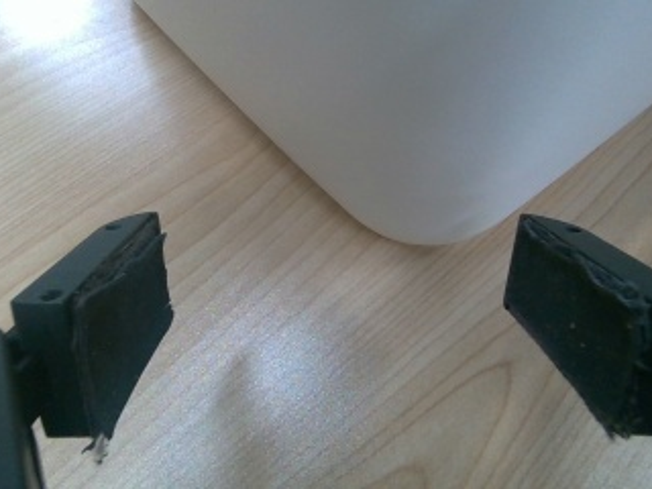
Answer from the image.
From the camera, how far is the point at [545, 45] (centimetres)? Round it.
About 9 cm
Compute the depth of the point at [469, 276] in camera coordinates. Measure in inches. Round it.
About 6 in
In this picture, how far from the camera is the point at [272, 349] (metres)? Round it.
About 0.14 m
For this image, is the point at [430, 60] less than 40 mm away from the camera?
No
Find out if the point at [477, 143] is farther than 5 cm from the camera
Yes
